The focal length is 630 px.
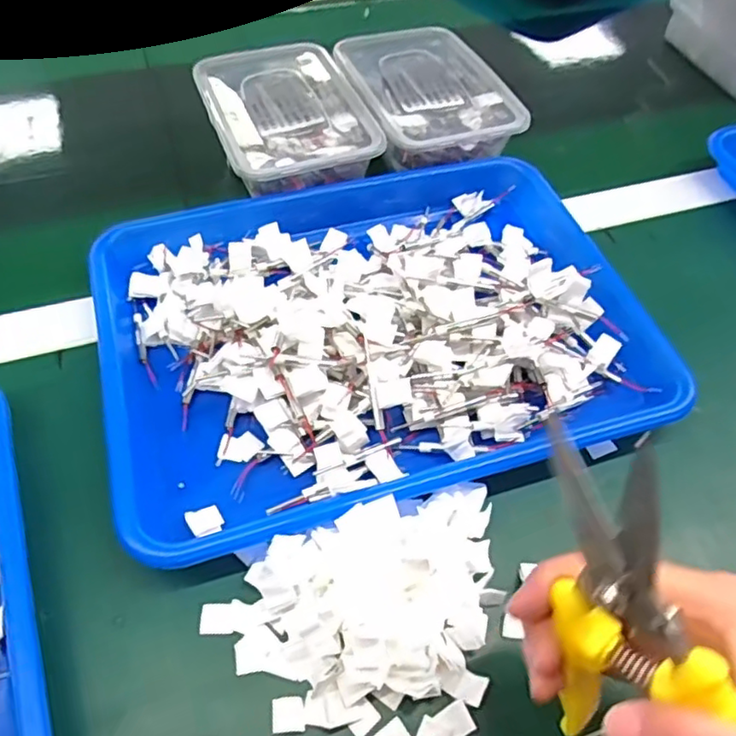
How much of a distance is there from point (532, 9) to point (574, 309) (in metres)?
0.573

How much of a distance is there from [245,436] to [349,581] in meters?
0.106

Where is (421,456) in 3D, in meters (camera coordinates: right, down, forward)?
(0.030, 0.050, 0.356)

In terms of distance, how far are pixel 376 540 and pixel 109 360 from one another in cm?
18.7

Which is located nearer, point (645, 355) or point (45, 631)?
point (45, 631)

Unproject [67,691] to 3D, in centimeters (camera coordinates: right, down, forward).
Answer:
(-13.9, 15.0, 29.0)

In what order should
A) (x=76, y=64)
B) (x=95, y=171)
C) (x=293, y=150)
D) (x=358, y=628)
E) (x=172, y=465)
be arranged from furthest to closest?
(x=76, y=64), (x=95, y=171), (x=293, y=150), (x=172, y=465), (x=358, y=628)

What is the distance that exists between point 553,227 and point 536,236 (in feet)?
0.053

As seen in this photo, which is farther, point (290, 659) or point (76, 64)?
point (76, 64)

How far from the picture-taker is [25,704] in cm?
25.7

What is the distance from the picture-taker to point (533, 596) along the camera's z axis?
232 millimetres

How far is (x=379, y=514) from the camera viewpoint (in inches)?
12.36

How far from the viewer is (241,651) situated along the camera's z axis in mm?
298

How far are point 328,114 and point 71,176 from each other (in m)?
0.229

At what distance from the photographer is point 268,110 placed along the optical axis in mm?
479

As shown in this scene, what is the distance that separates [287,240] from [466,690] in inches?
11.40

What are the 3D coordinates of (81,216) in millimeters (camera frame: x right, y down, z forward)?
(-236, -125, 515)

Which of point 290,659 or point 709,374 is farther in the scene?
point 709,374

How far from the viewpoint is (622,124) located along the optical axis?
0.767 metres

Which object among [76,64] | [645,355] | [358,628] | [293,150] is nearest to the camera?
[358,628]

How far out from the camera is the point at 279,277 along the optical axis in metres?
0.406

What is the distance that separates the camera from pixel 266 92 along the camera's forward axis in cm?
49.1

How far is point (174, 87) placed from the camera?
573 millimetres
